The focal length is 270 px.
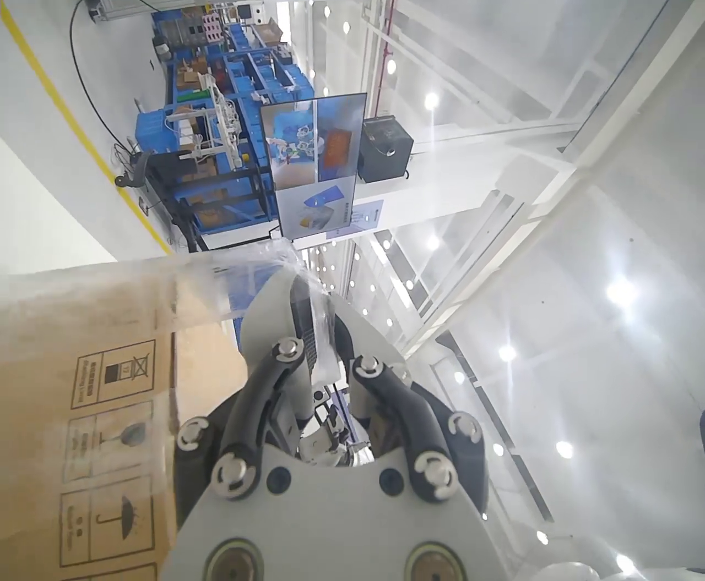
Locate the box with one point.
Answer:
(82,358)

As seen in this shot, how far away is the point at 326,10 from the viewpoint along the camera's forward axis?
4483mm

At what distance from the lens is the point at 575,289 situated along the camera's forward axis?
4.07m

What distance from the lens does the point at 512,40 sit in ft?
11.23

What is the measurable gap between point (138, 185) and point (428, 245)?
492.6 centimetres

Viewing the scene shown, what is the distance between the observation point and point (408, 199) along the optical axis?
3724 mm

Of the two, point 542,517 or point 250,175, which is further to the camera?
point 542,517

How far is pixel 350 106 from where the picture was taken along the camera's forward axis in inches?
73.94

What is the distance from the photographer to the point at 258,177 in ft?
7.54

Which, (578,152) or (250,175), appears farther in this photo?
(578,152)

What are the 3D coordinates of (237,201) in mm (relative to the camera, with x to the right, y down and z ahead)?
(-971, -919, 2547)

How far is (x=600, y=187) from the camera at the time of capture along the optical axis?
3751 mm

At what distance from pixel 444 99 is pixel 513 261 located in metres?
3.09

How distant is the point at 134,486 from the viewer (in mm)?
123

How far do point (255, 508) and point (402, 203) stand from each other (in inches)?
159.14

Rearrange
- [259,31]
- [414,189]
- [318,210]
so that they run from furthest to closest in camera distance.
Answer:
[259,31], [414,189], [318,210]

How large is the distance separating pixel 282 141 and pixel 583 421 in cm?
557.4

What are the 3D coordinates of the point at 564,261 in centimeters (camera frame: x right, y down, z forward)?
(378.6, -56.1, 422.0)
